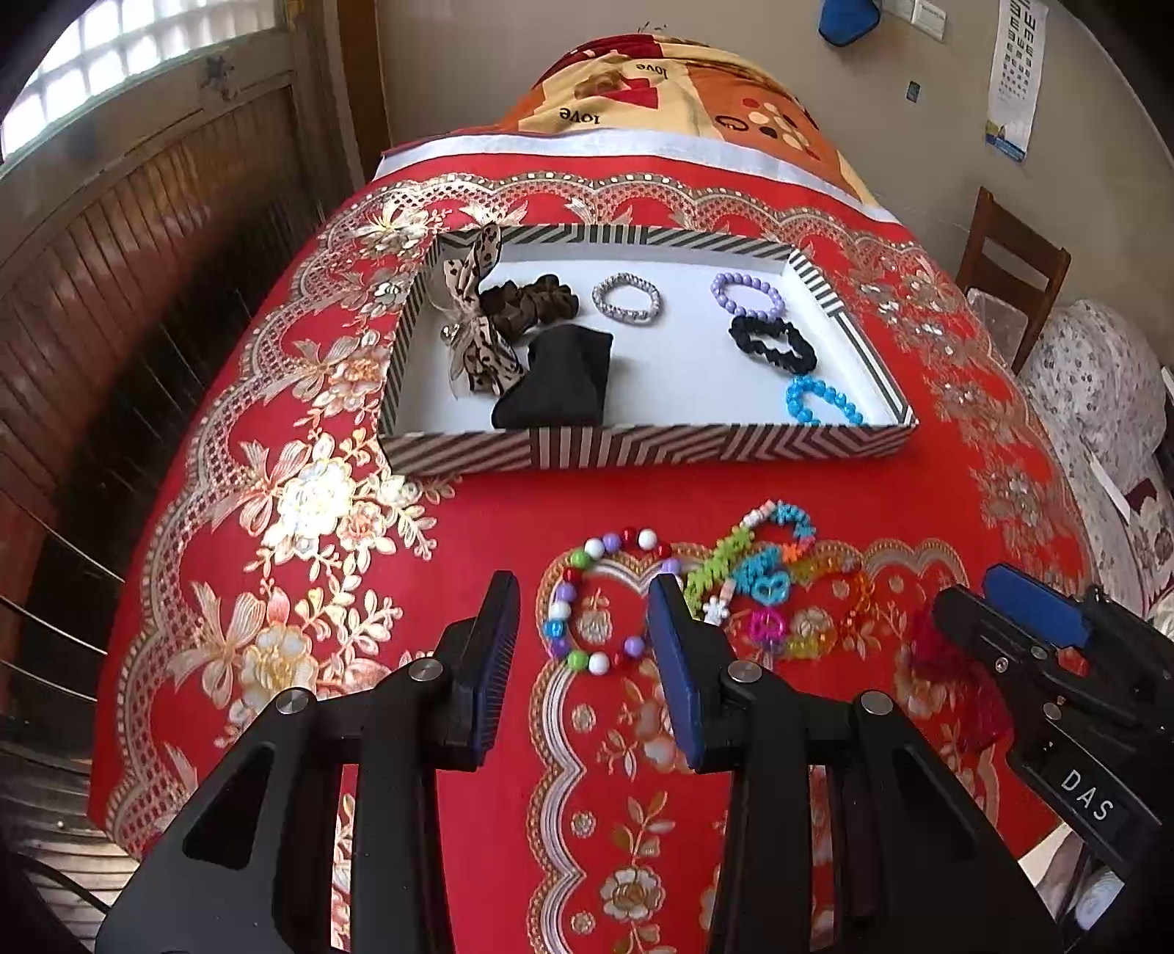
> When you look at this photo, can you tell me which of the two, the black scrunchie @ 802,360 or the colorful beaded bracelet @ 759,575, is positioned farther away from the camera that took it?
black scrunchie
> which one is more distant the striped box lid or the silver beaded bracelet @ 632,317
silver beaded bracelet
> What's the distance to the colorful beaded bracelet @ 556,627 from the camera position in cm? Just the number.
19.6
